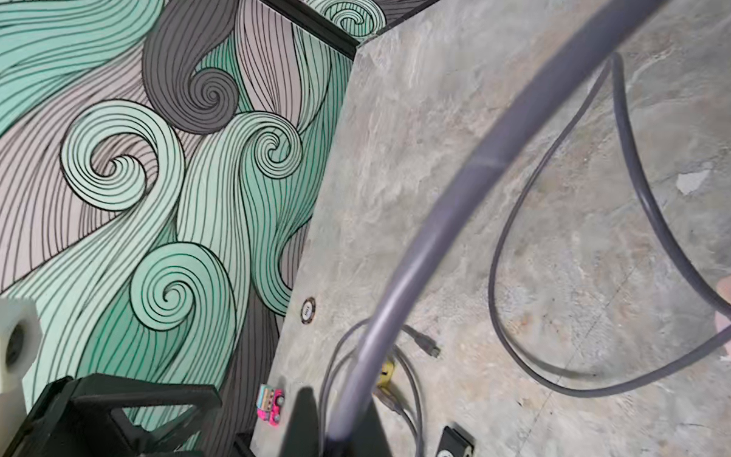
Between the surface at [124, 194] and the surface at [307, 248], the object deeper in the scene is the surface at [307, 248].
The difference in camera distance, the surface at [249, 59] minus the surface at [381, 326], is 24.9 inches.
The distance between the lens and the surface at [108, 355] is 23.4 inches.
Of the surface at [65, 450] and the surface at [146, 279], nearest the camera position is the surface at [65, 450].
